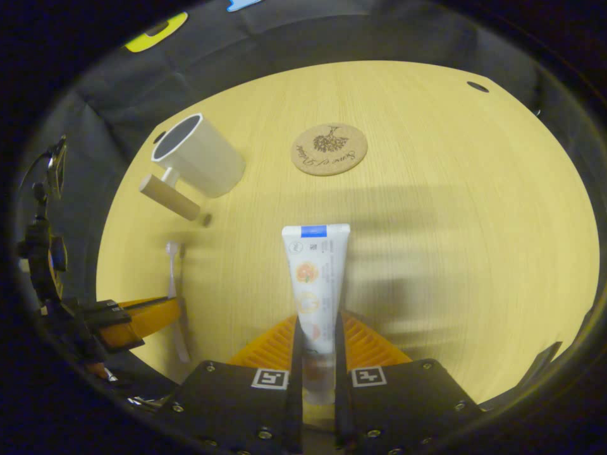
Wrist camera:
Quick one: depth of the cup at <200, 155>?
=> about 17.2 cm
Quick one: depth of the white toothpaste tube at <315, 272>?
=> about 11.1 cm
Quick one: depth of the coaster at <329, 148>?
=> about 20.8 cm
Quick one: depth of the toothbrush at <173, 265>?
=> about 21.7 cm
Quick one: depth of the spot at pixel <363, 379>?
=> about 5.7 cm
